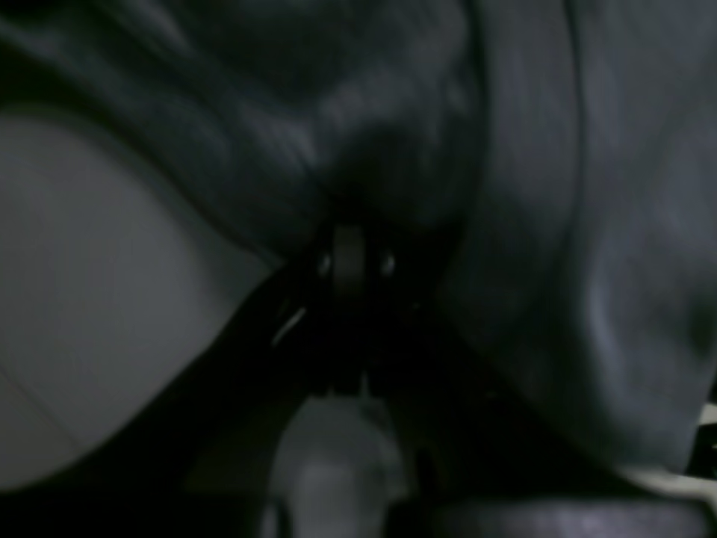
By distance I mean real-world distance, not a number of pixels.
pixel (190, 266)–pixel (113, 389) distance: 1.5 inches
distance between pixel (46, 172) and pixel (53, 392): 2.3 inches
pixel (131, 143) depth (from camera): 4.3 inches
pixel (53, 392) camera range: 4.1 inches
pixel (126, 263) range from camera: 4.3 inches
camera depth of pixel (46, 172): 4.1 inches
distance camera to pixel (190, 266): 4.5 inches
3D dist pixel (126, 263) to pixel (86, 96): 1.8 inches
